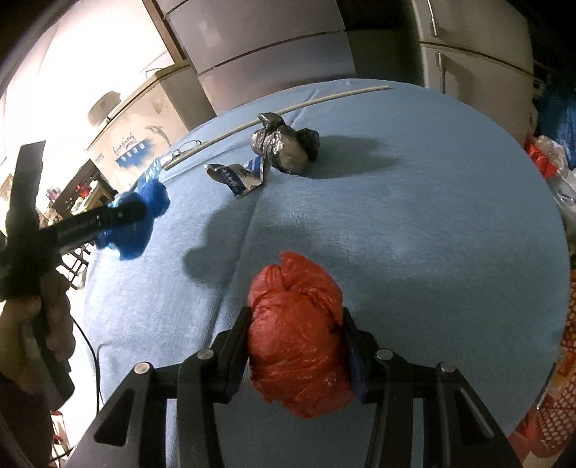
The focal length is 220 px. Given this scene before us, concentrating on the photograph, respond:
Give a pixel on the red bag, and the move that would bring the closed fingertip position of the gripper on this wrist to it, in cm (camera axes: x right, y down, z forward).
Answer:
(299, 342), offset (0.2, -0.2, -4.8)

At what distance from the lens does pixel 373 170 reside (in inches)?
8.51

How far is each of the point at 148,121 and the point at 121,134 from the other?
26.6cm

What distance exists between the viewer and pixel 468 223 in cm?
14.7

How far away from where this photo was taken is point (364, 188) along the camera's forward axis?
0.669 feet

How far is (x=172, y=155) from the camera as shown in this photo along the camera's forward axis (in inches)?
17.99

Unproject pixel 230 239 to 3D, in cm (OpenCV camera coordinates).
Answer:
(-6.2, -1.4, 22.0)

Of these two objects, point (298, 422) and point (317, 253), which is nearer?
point (298, 422)

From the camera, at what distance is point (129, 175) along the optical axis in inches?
46.18

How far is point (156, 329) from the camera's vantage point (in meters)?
0.184

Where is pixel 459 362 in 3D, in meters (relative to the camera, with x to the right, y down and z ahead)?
(0.107, 0.070, 0.098)

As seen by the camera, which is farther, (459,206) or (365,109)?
(365,109)

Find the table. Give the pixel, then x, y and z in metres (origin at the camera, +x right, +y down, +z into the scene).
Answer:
(432, 216), at (0.123, -0.032, 0.163)

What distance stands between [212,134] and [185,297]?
0.442 meters

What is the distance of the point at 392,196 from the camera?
0.618 feet

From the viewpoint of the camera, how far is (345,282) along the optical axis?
0.157 meters

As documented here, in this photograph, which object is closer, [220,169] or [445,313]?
[445,313]

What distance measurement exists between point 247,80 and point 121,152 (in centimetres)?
101.2

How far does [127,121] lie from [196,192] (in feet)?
3.641
